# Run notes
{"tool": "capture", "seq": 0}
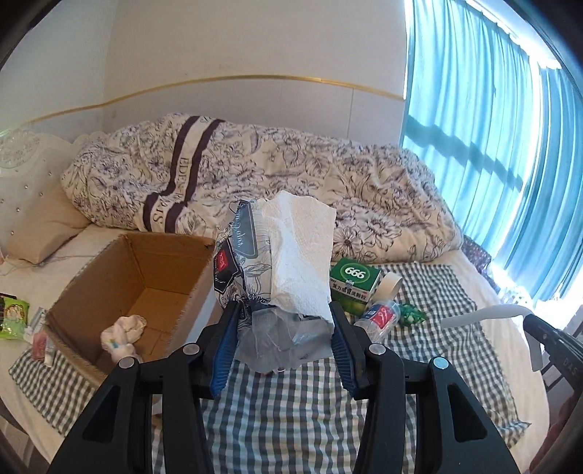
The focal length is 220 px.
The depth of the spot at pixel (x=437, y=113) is one hundred one centimetres.
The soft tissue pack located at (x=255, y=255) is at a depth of eleven centimetres.
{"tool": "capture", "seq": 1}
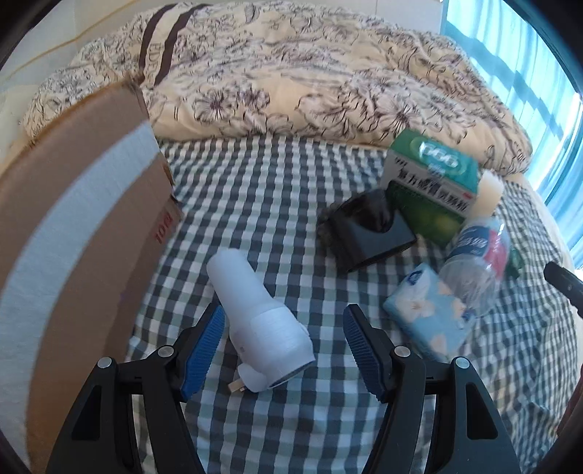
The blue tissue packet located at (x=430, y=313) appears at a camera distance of fourteen centimetres.
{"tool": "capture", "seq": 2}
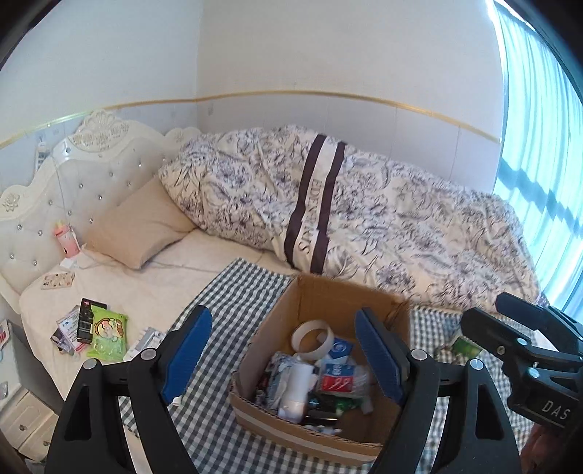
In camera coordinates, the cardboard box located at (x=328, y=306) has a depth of forty-three centimetres.
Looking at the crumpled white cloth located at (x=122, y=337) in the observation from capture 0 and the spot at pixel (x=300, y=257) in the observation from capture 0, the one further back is the crumpled white cloth located at (x=122, y=337) in the observation from capture 0.
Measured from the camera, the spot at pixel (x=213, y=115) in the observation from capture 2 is one hundred thirty-two centimetres away.
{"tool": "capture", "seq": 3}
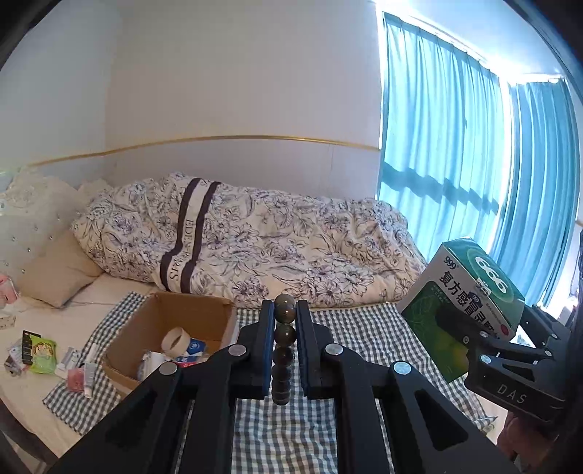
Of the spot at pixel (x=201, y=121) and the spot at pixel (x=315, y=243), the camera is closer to the spot at pixel (x=315, y=243).
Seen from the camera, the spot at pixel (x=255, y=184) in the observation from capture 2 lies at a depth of eighty centimetres.
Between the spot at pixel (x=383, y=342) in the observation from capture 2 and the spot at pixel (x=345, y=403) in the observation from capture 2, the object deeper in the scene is the spot at pixel (x=345, y=403) in the observation from capture 2.
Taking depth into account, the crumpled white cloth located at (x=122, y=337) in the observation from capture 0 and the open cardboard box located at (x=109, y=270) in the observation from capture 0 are thirteen centimetres apart.
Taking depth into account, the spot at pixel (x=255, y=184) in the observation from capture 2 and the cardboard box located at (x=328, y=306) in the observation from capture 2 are fifty-four centimetres apart.
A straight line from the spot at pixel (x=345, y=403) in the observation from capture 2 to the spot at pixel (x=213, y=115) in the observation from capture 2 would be one hundred sixty-eight centimetres long.
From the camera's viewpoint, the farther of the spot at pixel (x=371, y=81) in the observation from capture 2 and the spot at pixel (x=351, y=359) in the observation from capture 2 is the spot at pixel (x=371, y=81) in the observation from capture 2.
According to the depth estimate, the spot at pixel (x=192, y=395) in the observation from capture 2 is thirty-two centimetres from the camera.
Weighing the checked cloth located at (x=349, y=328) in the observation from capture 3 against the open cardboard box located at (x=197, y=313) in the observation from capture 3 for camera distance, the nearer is the open cardboard box.
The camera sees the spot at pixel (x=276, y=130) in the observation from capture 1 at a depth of twenty-eight centimetres.
